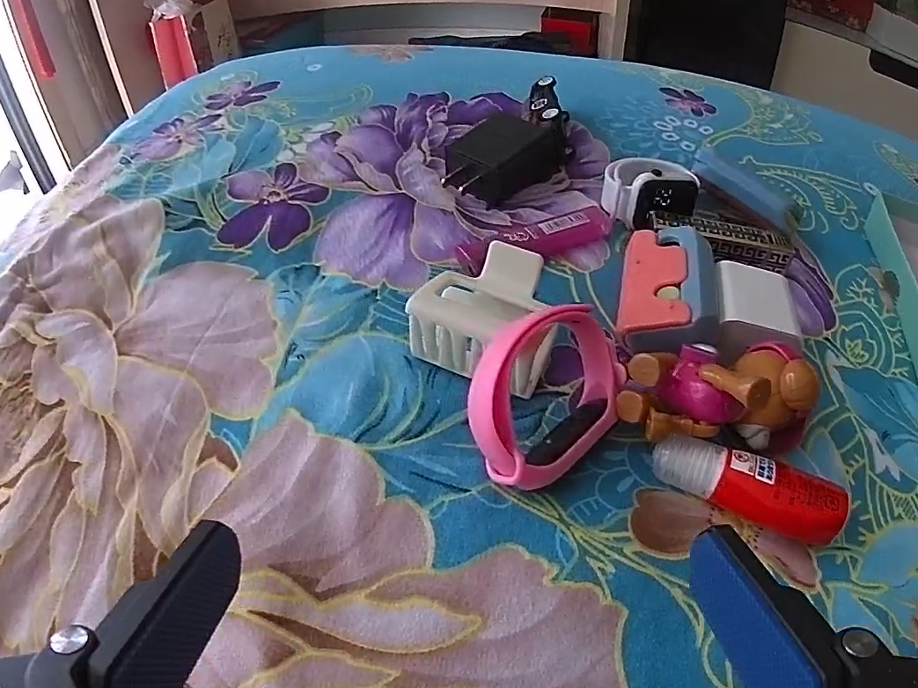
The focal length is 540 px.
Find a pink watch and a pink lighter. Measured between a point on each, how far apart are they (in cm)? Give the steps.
Pink watch: pixel (580, 431), depth ≈ 17.8 cm
Pink lighter: pixel (584, 224), depth ≈ 25.8 cm
Offset across the image ≈ 9.5 cm
Depth offset = 25.8 - 17.8 = 8.0 cm
Total distance = √(offset across the image² + depth offset²) = √(9.5² + 8.0²) = 12.4 cm
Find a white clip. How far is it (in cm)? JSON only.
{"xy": [458, 312], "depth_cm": 19.3}
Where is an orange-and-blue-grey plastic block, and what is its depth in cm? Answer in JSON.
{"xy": [668, 304], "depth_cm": 20.1}
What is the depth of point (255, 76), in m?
0.419
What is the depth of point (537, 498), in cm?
17.7
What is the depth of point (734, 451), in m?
0.169
